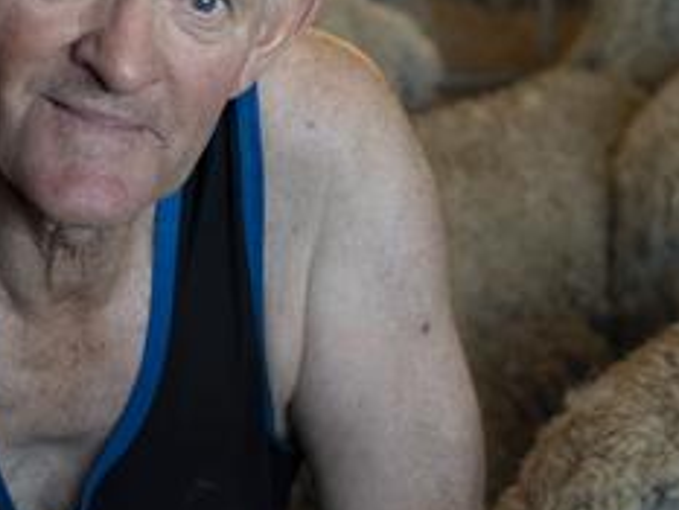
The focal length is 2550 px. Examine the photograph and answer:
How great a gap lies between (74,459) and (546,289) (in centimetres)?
151

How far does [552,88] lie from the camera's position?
4097 millimetres

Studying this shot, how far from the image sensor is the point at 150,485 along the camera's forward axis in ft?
7.41

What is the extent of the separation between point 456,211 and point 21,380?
154 centimetres

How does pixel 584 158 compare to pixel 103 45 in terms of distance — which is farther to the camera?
pixel 584 158

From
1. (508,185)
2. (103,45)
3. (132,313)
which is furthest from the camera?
(508,185)

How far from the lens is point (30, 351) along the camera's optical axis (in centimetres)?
222

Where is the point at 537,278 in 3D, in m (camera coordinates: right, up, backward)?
(0.29, -0.03, -3.69)

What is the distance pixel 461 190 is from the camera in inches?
146

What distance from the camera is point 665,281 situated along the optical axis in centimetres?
363

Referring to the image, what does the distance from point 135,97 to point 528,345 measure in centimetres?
175

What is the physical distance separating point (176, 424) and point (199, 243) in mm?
161

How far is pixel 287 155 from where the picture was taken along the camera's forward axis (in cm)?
231

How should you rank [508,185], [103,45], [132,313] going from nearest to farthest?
[103,45]
[132,313]
[508,185]

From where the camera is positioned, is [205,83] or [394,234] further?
[394,234]

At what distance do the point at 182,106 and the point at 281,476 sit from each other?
59cm

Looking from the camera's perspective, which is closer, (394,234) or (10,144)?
(10,144)

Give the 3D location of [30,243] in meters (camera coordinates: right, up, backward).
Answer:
(-0.26, 0.01, -2.17)

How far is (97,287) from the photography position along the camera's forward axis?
223 centimetres

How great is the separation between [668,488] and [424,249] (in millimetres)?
323

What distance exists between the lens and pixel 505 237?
368 centimetres

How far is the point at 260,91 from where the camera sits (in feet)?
7.57

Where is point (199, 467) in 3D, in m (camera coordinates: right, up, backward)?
(-0.13, -0.19, -2.29)
